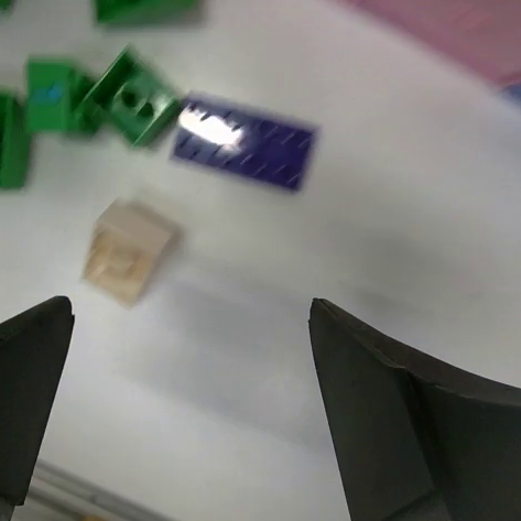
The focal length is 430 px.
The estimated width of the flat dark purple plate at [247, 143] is 0.031m.
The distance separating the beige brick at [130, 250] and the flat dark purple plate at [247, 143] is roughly 0.074m.
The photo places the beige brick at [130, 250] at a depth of 0.198m.
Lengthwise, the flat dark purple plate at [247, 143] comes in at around 0.065m.
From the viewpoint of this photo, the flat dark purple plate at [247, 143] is 0.204m away.
